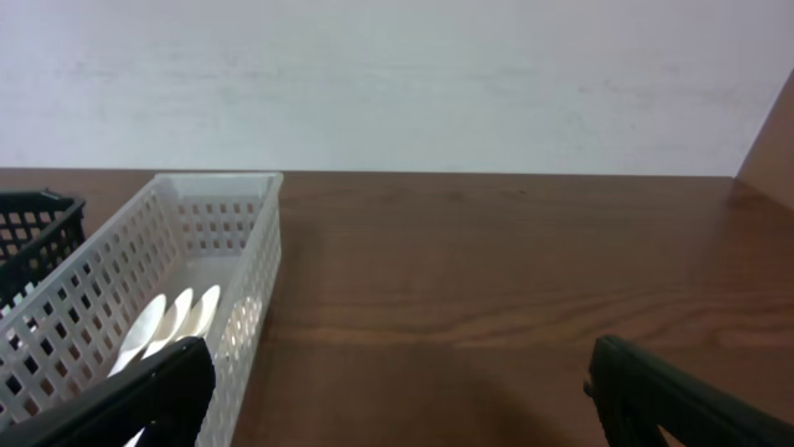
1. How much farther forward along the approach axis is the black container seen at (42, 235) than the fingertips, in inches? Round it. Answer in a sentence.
The along-axis distance from the fingertips to the black container seen at (42, 235) works out to 8 in.
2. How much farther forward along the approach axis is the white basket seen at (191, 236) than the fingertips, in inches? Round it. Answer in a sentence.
The along-axis distance from the fingertips to the white basket seen at (191, 236) works out to 11 in.
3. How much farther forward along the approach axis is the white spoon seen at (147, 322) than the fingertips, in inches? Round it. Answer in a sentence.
The along-axis distance from the fingertips to the white spoon seen at (147, 322) works out to 7 in.
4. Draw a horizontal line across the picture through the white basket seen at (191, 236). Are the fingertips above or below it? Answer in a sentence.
In the picture, the fingertips are below the white basket seen at (191, 236).
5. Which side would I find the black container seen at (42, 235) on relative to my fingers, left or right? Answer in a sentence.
For alignment with the black container seen at (42, 235), the direction of travel is left.
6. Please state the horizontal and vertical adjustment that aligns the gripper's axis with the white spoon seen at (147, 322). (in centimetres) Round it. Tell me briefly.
Shift 20 cm left and 14 cm down.
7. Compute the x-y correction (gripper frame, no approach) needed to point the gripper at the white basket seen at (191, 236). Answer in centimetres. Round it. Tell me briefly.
Go 21 cm left and 11 cm down.
